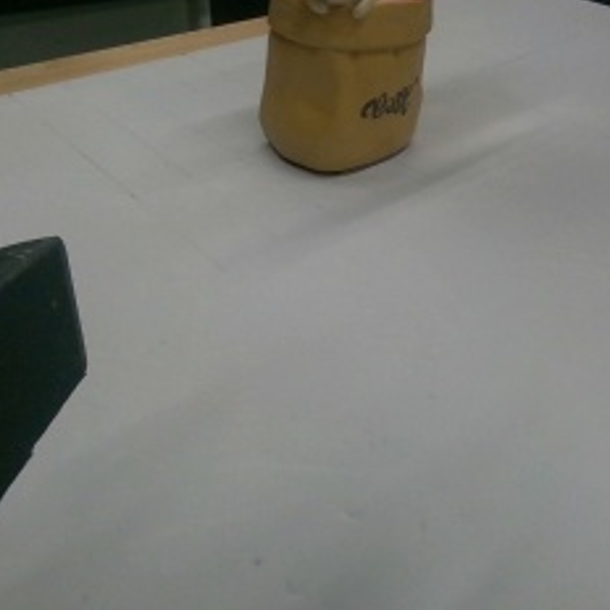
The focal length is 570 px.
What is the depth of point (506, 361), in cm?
19.4
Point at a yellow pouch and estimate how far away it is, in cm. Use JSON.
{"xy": [343, 72], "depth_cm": 25.2}
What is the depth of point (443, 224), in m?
0.255
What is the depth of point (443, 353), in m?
0.195
